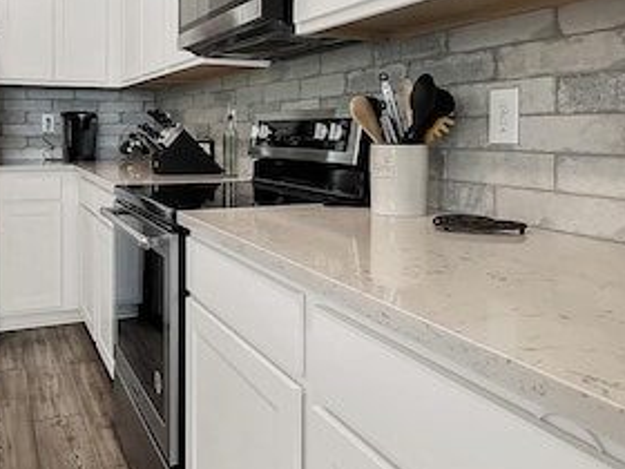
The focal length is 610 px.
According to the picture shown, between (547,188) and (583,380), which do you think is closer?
(583,380)

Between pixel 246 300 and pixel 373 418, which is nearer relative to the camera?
pixel 373 418

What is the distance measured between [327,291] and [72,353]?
2.48 meters

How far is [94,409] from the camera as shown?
98.0 inches

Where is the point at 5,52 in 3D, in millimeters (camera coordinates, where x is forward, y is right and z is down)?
(3136, -1745, -1022)

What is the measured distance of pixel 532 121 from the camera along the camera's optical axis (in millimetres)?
1339

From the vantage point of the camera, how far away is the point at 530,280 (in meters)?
0.93

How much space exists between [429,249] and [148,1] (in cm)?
222

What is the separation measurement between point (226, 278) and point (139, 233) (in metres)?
0.56

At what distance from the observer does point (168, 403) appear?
163 centimetres

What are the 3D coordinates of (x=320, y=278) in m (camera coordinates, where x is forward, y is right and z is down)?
(0.94, 0.00, 0.06)

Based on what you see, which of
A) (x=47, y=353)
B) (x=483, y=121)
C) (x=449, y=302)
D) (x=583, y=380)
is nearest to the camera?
(x=583, y=380)

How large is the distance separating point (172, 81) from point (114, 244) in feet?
4.72

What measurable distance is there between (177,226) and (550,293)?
0.93 meters

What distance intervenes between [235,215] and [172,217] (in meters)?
0.17

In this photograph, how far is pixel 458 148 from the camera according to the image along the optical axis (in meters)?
1.54

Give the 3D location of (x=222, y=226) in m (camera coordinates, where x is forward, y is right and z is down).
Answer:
(1.36, -0.21, -0.02)

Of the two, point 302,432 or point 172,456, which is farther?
point 172,456

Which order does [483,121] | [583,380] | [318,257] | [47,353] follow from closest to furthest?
[583,380] → [318,257] → [483,121] → [47,353]

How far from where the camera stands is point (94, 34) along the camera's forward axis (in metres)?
3.35

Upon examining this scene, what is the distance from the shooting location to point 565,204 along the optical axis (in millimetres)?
1294

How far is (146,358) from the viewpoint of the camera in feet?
6.01

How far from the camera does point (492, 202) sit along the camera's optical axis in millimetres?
1456
